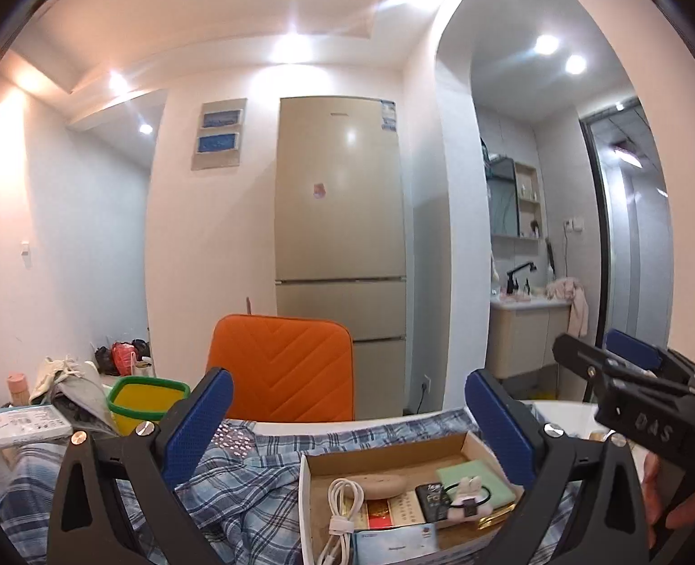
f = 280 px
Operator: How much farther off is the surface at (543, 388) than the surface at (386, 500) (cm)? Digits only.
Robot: 152.6
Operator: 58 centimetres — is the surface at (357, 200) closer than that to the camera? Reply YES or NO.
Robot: NO
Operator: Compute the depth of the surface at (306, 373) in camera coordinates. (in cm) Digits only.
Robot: 53.0
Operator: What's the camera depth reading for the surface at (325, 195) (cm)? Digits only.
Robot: 106.4
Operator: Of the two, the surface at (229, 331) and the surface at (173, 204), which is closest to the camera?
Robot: surface at (229, 331)
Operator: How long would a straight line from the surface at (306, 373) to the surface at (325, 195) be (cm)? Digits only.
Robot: 75.1
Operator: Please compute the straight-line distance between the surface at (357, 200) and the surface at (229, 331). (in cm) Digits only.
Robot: 73.2
